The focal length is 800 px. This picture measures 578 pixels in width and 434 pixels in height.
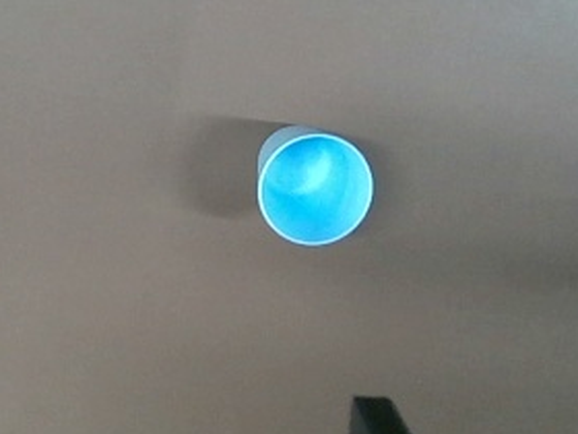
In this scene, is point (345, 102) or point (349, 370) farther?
point (349, 370)

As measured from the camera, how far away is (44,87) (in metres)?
0.58

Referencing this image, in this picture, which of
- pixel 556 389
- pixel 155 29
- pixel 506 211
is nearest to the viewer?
pixel 155 29

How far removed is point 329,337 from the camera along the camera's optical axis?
0.68 meters

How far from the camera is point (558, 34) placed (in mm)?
627

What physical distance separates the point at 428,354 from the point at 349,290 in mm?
88

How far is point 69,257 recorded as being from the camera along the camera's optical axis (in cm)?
62.0

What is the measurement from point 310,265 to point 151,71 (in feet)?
0.66

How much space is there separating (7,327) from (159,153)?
0.621 feet

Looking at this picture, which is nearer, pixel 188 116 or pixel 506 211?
pixel 188 116

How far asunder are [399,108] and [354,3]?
88 millimetres

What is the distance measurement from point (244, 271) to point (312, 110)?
13.9 cm

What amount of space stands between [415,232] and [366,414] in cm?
51.7

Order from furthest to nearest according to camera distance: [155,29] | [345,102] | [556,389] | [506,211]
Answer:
[556,389] > [506,211] > [345,102] > [155,29]

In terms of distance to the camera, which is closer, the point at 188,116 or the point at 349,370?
the point at 188,116

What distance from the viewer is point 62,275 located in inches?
24.58

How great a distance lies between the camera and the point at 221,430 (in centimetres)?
68.6

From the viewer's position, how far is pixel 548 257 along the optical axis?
2.237 ft

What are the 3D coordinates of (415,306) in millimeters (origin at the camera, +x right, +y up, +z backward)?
(99, -70, -678)

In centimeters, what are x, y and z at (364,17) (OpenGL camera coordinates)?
(5.5, 14.9, -60.0)

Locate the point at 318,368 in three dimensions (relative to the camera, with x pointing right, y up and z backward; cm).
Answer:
(2.2, -12.3, -68.2)

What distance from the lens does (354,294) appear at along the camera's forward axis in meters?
0.67

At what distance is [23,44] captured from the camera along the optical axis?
0.57 meters
